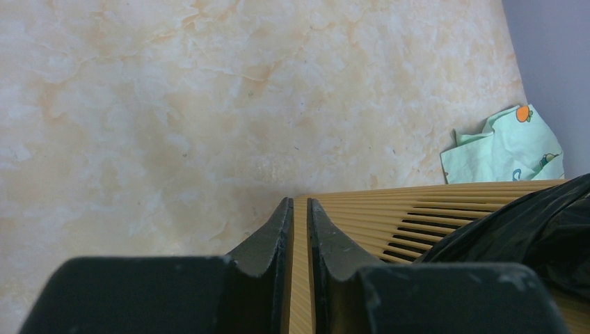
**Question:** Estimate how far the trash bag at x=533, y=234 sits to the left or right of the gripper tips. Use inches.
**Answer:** 4.5 in to the right

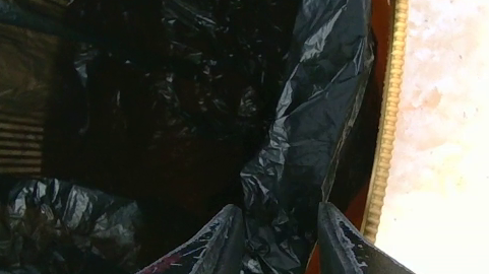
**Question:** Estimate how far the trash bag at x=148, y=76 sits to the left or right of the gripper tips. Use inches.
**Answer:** 3.8 in to the left

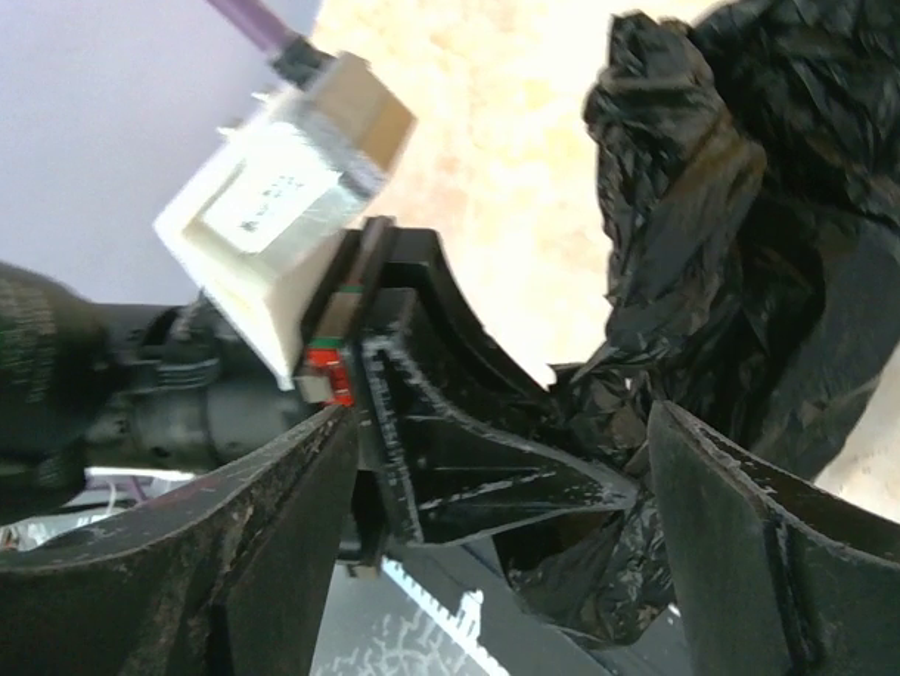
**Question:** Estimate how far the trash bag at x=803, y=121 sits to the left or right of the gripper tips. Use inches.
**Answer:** 5.7 in to the right

